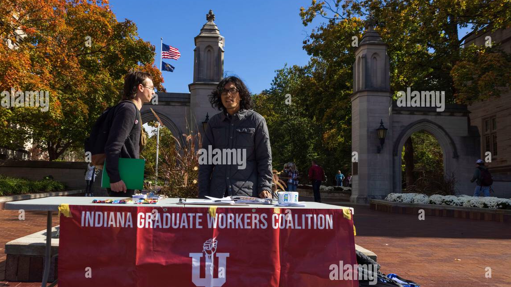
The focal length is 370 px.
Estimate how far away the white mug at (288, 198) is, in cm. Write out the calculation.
Edge pixels: (277, 197), (298, 197)
True span ≈ 16.9 cm
Span in the image = 298 - 277 = 21 px
Distance = focal length × true span / span in the image = 370 × 16.9 / 21 = 297.8 cm
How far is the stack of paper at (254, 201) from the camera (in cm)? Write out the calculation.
Edge pixels: (232, 199), (272, 201)
True span ≈ 34.3 cm
Span in the image = √((272 - 232)² + (201 - 199)²) = 40 px
Distance = focal length × true span / span in the image = 370 × 34.3 / 40 = 317.3 cm
